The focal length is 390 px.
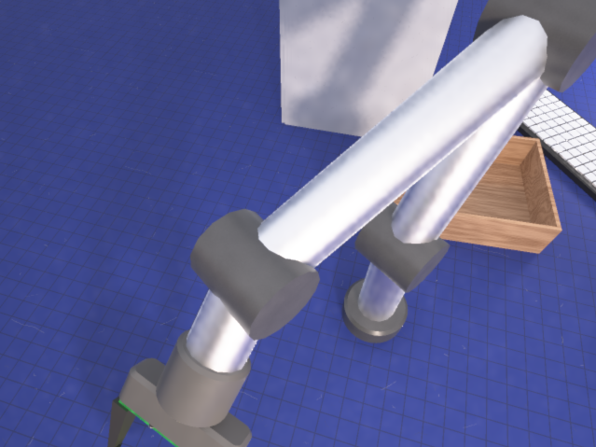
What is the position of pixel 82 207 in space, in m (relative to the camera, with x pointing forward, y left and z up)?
(0.643, 0.353, 0.026)

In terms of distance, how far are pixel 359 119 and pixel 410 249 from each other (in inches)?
16.40

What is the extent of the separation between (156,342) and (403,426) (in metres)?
0.327

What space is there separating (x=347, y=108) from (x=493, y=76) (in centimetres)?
47.1

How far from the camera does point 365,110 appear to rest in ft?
2.324

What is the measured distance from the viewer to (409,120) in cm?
26.0

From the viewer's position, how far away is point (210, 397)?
274 millimetres

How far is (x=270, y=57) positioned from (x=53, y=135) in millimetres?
480

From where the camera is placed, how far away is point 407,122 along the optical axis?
260 mm

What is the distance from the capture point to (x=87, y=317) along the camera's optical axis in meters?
0.531

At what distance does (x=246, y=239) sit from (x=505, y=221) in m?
0.447

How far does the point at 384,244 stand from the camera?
38.0cm

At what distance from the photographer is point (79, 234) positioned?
0.611 m

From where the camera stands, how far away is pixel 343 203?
258 millimetres

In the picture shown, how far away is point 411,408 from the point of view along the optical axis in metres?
0.471

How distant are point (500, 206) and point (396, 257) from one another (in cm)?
37.6

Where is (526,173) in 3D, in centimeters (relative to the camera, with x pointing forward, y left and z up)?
(68.2, -39.0, 8.6)

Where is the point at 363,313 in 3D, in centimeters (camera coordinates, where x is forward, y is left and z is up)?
(50.1, -8.3, -11.4)
